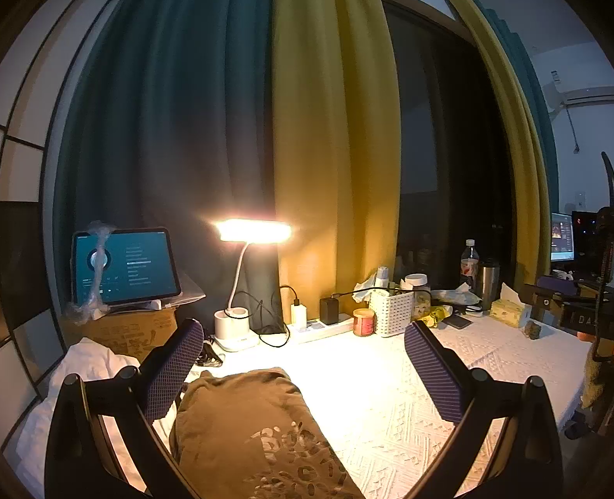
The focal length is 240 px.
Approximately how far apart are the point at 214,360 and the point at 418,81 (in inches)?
62.71

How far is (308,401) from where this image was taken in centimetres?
35.3

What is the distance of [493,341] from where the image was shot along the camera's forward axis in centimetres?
43.9

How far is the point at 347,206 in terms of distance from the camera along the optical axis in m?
0.63

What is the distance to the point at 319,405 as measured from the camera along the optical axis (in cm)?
34.1

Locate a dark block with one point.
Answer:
(584,318)

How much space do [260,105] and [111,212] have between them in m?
0.46

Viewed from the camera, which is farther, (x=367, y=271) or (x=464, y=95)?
(x=464, y=95)

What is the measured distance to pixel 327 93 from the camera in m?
0.48

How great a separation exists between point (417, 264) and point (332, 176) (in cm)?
65.9

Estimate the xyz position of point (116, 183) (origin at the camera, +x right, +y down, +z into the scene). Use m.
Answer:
(-0.470, -0.166, 0.437)

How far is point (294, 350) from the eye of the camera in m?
0.53

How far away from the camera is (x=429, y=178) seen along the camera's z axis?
1.10 metres

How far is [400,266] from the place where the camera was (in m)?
0.99

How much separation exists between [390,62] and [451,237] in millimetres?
923

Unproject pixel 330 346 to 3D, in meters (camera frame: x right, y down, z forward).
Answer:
(0.058, 0.237, 0.554)

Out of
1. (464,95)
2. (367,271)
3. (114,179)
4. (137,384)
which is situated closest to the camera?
(137,384)

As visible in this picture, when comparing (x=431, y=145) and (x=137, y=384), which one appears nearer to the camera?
(x=137, y=384)

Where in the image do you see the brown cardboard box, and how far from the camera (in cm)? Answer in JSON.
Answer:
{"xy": [124, 334], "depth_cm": 34.4}
